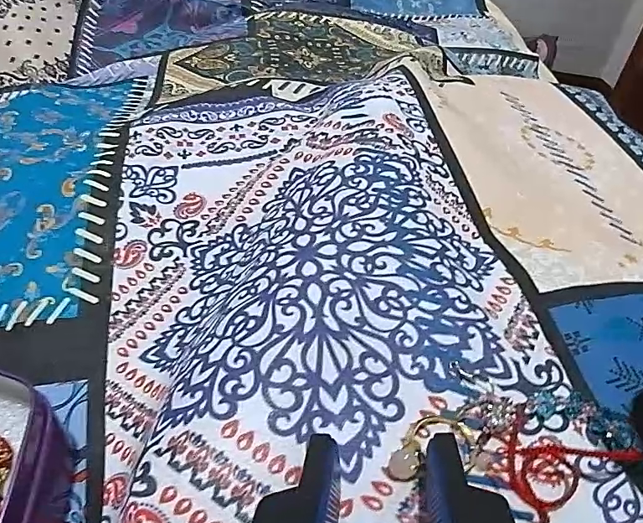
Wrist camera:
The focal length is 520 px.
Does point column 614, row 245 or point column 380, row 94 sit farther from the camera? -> Point column 380, row 94
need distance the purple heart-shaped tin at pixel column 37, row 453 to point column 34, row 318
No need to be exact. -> 8 centimeters
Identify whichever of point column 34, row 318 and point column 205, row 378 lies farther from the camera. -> Point column 34, row 318
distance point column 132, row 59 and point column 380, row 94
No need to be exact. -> 26 centimeters
